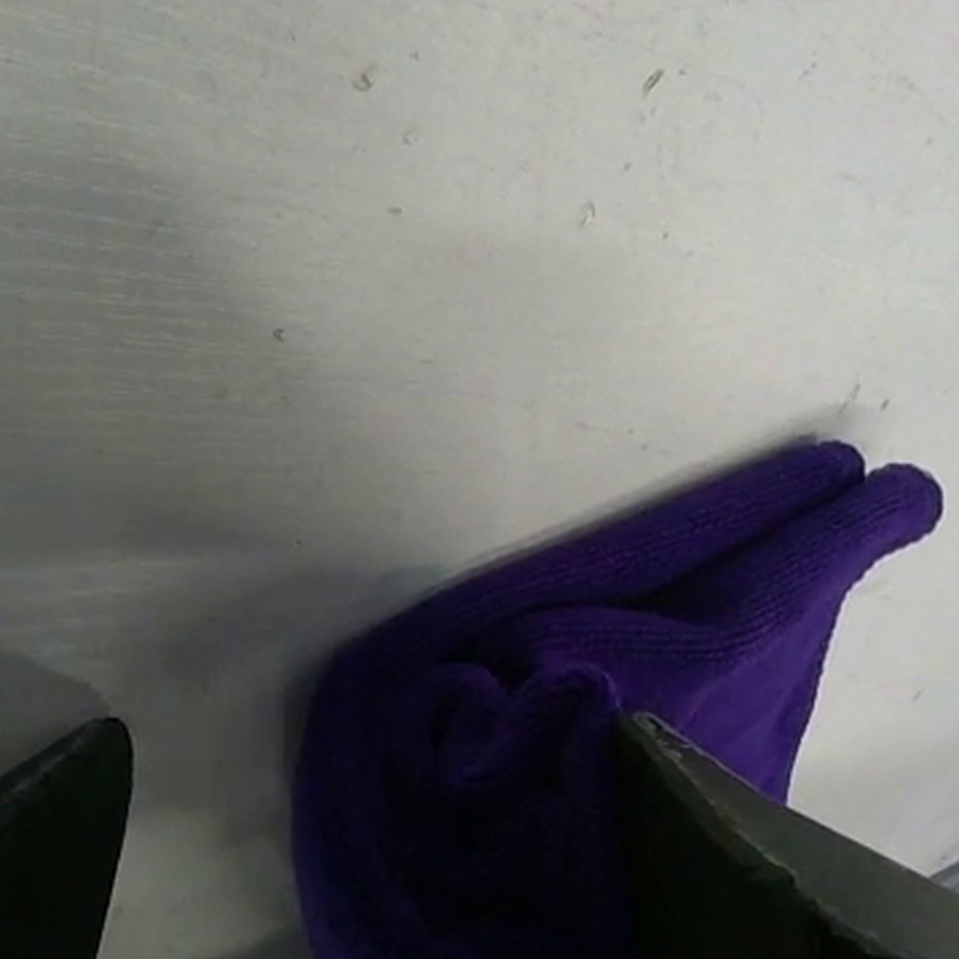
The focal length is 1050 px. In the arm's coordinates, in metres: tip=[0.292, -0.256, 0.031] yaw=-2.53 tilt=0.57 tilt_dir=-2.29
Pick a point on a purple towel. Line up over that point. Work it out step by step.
Purple towel: at (456, 853)
Spot straight below the gripper: (301, 634)
Error right in the image ≈ 0.009 m
Error up in the image ≈ -0.024 m
Image right, in the arm's axes = (cos(yaw), sin(yaw)) = (cos(-2.53), sin(-2.53)) = (-0.819, -0.574)
Image up, in the arm's axes = (-sin(yaw), cos(yaw)) = (0.574, -0.819)
Move = error right × image right + error up × image up = 0.009 × (-0.819, -0.574) + (-0.024) × (0.574, -0.819) = (-0.021, 0.014) m
New position = tip + move = (0.292, -0.256) + (-0.021, 0.014) = (0.271, -0.242) m
Distance to move = √((-0.021)² + 0.014²) = 0.025 m
Lined up before the move (within 0.02 m)? 0.025 ≥ 0.02, so no
